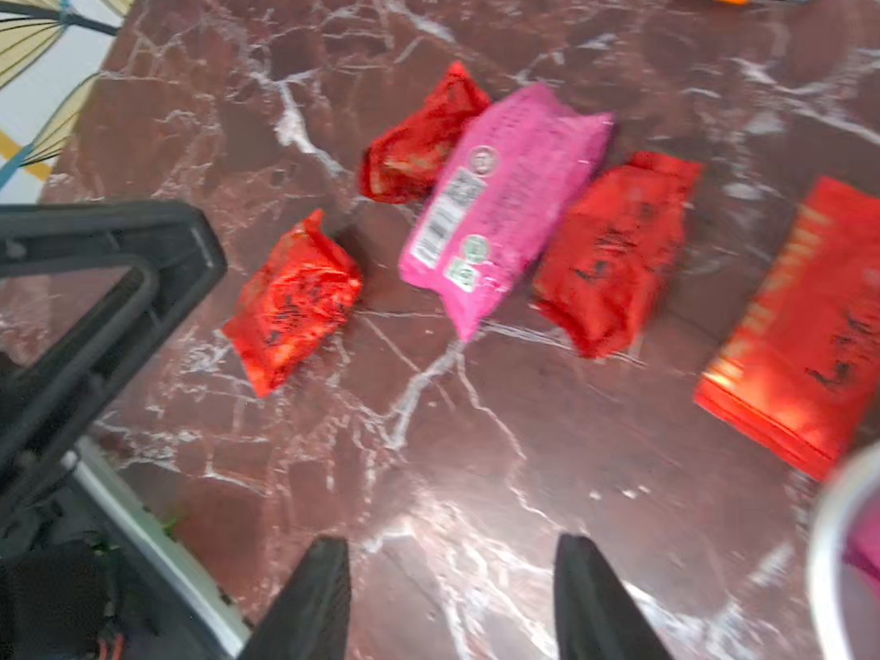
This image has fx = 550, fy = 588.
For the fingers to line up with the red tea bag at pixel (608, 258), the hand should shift 69 mm right.
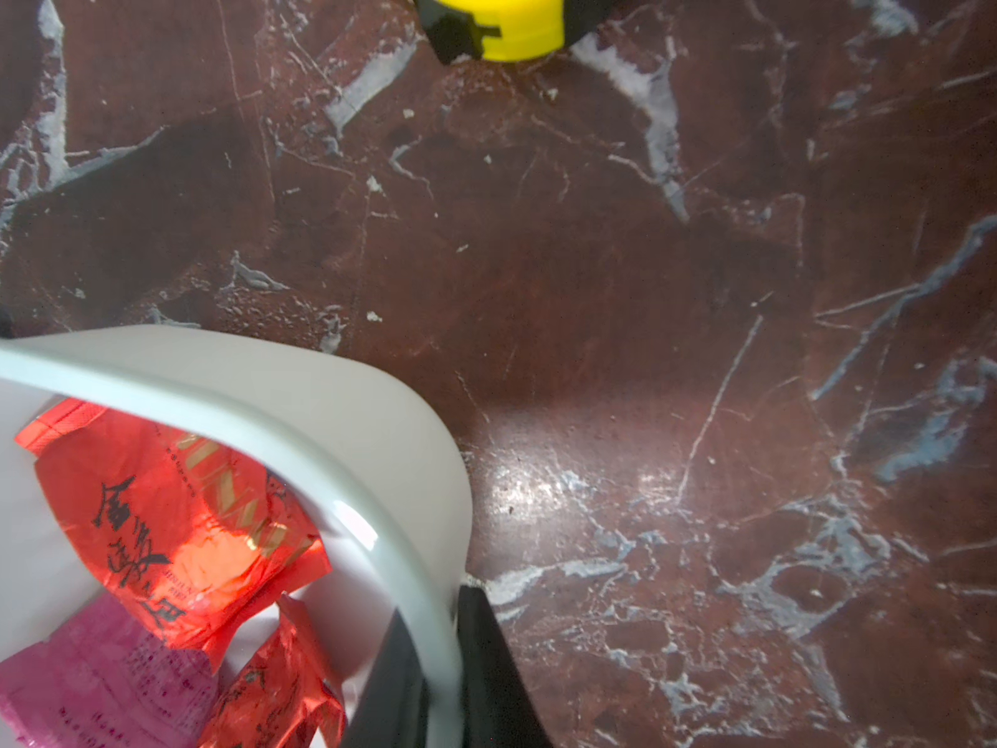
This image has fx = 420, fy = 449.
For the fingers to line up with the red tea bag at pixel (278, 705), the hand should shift 55 mm left.
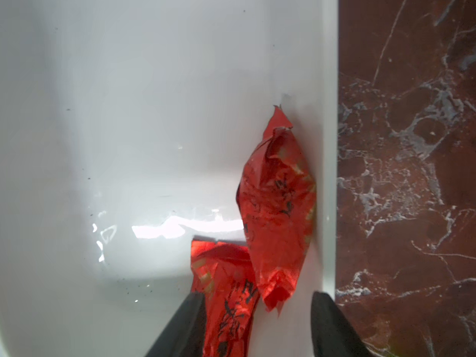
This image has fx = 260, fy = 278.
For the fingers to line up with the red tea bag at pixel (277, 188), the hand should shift 9 mm right.
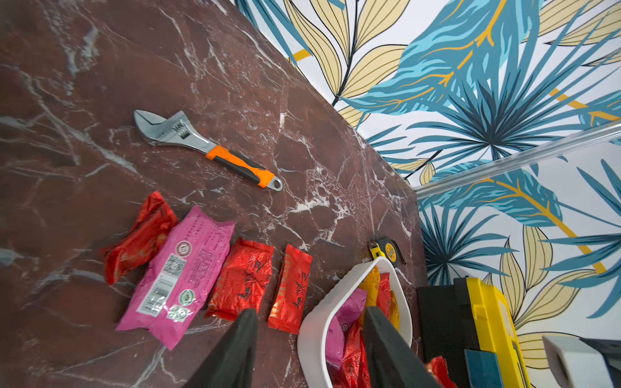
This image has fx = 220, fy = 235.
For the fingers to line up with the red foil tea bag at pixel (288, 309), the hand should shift 30 mm left.
